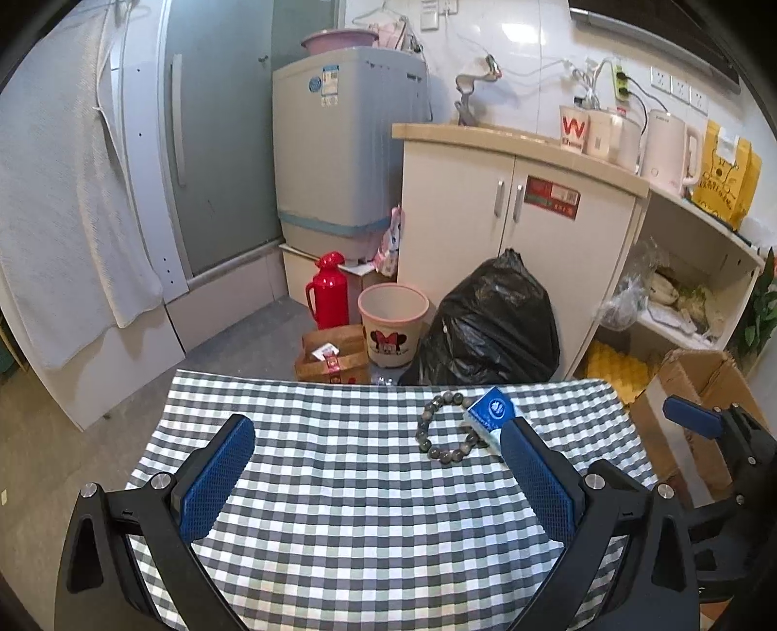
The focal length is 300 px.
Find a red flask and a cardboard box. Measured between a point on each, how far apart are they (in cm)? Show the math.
Red flask: at (330, 283), depth ~ 96.2 cm
Cardboard box: at (349, 367), depth ~ 74.4 cm
Offset across the image ~ 26.0 cm
Depth offset = 96.2 - 74.4 = 21.8 cm
Distance = sqrt(offset across the image**2 + depth offset**2) = sqrt(26.0**2 + 21.8**2) = 33.9 cm
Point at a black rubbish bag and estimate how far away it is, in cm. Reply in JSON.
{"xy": [492, 331], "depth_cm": 75.1}
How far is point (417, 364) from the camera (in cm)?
87.0
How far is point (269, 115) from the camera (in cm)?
91.1
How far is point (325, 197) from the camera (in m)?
0.946
